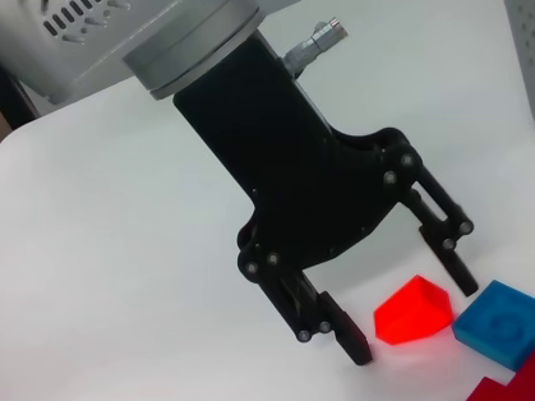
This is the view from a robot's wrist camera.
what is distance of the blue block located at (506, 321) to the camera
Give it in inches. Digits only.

13.2

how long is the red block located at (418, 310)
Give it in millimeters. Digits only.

38

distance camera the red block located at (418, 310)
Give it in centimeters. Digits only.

35.0

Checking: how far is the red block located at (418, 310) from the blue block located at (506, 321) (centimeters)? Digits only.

3.8

